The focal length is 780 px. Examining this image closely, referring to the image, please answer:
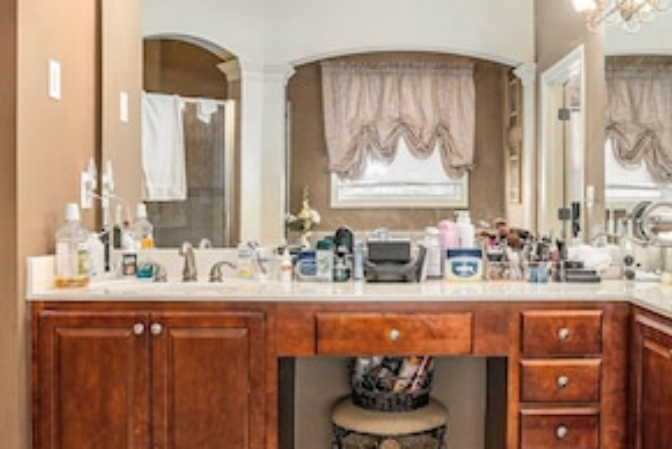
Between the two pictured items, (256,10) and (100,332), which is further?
(256,10)

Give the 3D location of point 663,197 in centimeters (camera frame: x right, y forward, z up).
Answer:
(122, 278, 10)

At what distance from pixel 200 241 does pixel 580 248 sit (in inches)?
54.8

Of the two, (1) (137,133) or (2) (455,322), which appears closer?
(2) (455,322)

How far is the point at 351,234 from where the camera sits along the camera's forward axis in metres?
2.81

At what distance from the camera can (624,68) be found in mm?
2823

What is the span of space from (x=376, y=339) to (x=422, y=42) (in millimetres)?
1173

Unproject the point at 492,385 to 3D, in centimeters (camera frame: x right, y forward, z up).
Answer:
(54, 264, -55)

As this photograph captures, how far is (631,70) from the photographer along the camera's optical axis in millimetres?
2808

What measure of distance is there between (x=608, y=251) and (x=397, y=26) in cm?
115

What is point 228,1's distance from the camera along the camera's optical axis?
2950 millimetres

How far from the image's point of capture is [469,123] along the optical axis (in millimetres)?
2889

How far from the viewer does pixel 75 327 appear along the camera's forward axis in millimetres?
2430

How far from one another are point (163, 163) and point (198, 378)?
918 mm

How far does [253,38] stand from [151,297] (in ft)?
3.62

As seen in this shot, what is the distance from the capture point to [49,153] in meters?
2.57

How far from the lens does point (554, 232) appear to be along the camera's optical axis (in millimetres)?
2882

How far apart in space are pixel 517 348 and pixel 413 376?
1.40 feet

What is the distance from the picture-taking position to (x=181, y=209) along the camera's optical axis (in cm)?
293

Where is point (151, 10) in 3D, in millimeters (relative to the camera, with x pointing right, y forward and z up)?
(-678, 2922, 800)

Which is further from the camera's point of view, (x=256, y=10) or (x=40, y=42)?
(x=256, y=10)
